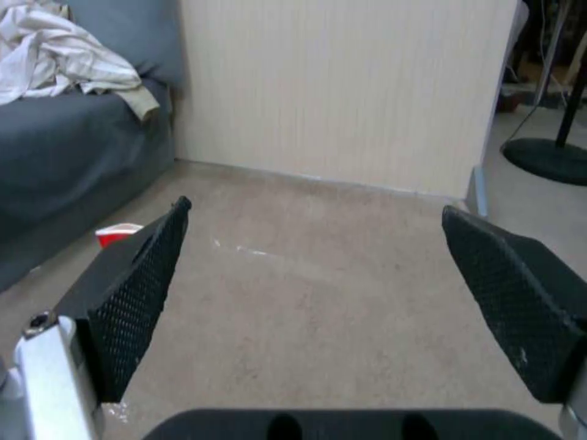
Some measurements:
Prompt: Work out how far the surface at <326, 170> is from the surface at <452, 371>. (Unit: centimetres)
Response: Approximately 71.7 centimetres.

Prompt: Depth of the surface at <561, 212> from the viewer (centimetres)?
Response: Approximately 103.4 centimetres.

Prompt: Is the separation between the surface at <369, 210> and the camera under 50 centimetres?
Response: Nope.

